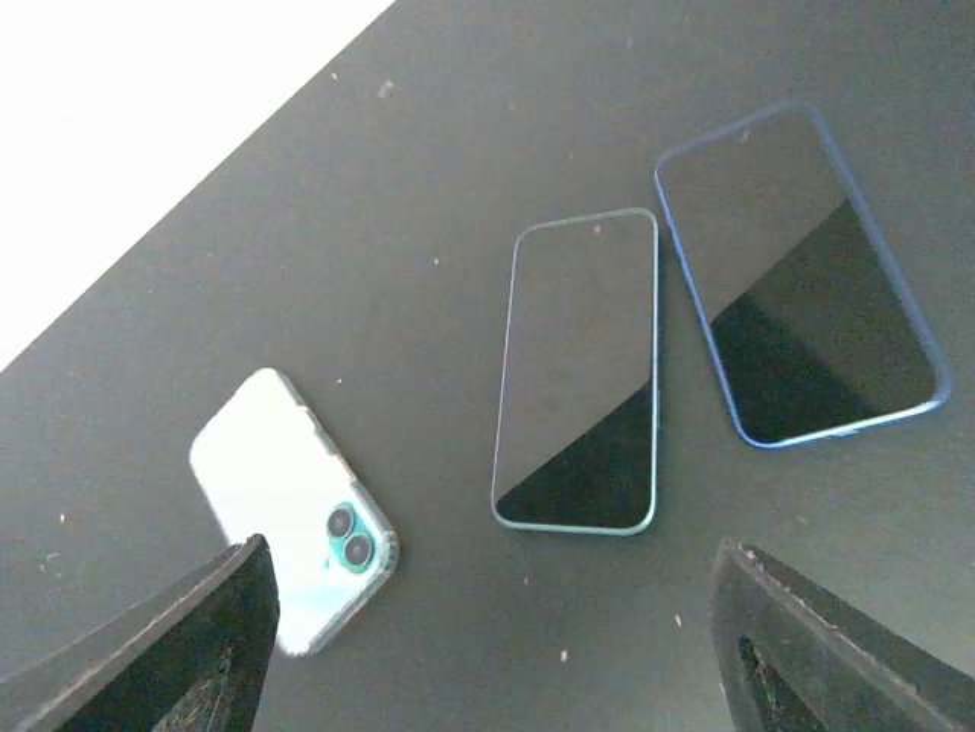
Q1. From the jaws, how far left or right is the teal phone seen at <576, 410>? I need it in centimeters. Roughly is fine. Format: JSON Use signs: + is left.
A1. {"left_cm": -3}

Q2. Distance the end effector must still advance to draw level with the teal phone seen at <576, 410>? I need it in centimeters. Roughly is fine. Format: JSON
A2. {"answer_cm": 16}

